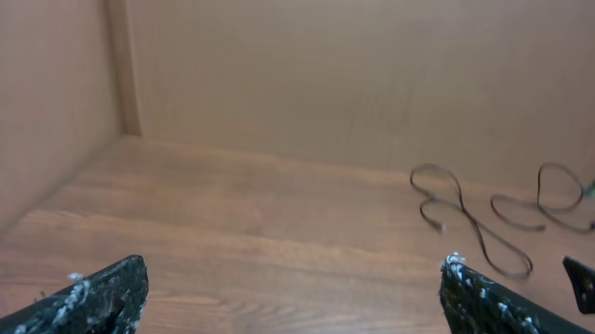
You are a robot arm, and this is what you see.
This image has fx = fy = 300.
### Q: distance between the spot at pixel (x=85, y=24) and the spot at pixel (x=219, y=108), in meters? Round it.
~0.38 m.

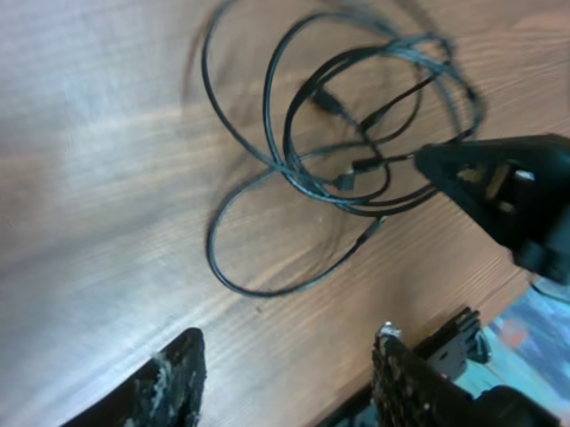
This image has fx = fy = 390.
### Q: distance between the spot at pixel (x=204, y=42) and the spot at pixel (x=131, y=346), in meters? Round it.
~0.25 m.

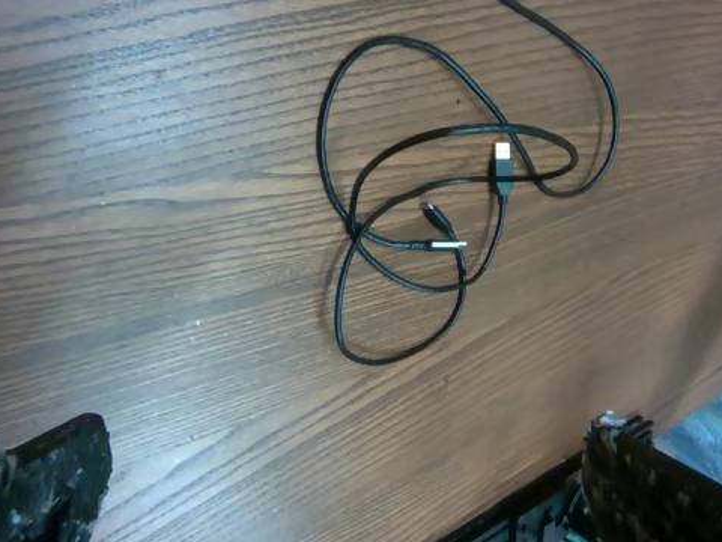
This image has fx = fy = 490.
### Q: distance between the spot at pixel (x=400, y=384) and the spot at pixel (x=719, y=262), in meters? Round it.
~0.51 m.

